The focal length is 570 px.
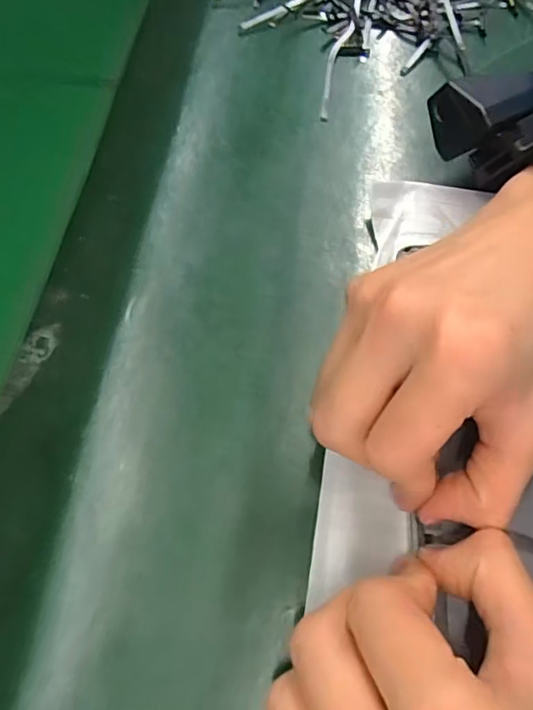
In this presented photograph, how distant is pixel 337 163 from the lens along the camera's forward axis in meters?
0.29

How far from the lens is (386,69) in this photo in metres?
0.31

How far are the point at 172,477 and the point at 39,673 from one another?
73 mm

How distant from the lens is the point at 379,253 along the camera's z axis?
26.9cm

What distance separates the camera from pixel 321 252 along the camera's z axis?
0.27m

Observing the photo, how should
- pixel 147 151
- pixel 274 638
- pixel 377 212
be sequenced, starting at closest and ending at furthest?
pixel 274 638 → pixel 377 212 → pixel 147 151

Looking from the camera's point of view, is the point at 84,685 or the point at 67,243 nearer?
the point at 84,685

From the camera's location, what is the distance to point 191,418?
10.05 inches

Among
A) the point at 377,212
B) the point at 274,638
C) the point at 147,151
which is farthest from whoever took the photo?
the point at 147,151

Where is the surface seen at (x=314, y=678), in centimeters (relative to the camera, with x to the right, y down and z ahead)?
(1.7, 9.0, 18.1)

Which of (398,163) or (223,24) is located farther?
(223,24)

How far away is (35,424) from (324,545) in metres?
0.13

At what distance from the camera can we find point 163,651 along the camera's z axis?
0.23m

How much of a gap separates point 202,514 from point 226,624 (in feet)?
0.13

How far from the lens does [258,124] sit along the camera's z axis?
30.4 cm

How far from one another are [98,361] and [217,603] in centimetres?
10.9

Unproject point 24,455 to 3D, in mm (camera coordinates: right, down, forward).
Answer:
(-92, 34, 251)

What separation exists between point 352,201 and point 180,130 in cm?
10.3

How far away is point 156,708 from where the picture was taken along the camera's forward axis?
224 millimetres

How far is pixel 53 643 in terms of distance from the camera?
0.23 m

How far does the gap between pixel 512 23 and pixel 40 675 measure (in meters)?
0.40

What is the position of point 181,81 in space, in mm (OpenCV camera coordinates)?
(-46, -159, 313)

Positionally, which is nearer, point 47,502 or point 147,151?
point 47,502
